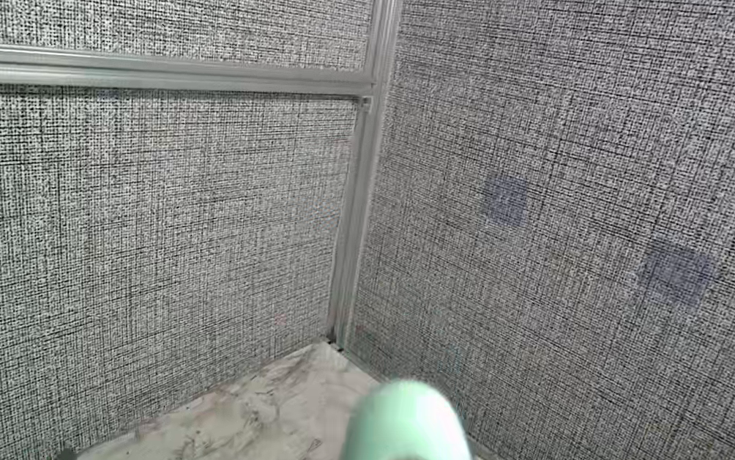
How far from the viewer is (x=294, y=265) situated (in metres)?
0.876

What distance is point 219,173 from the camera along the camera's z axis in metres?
0.693

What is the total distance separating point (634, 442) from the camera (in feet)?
2.298

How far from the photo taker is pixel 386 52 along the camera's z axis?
81.3 cm

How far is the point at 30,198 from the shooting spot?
515 mm

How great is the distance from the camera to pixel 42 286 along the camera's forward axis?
0.555 meters

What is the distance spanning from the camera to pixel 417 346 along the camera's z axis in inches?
35.33

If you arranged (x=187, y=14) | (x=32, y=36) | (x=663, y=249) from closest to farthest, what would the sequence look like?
(x=32, y=36)
(x=187, y=14)
(x=663, y=249)

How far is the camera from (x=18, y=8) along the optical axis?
44.1 cm

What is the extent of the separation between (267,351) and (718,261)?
67.7 cm

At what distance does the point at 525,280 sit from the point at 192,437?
0.523 m

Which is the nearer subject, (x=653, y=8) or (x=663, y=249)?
(x=653, y=8)

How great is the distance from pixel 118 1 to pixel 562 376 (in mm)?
740

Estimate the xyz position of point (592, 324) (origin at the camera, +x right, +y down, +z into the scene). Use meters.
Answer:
(0.306, 0.120, 0.702)

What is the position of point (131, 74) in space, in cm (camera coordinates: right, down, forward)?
(-26.0, -16.0, 51.6)

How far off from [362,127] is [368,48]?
12.6cm

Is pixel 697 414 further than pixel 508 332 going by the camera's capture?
No

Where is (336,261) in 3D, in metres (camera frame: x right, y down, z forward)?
(-0.062, 0.058, 0.956)

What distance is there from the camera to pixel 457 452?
0.068 meters

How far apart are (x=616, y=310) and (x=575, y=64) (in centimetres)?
30.7

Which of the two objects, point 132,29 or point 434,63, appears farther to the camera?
point 434,63

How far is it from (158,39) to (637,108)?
0.581m

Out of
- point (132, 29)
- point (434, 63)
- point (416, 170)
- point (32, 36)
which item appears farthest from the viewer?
point (416, 170)
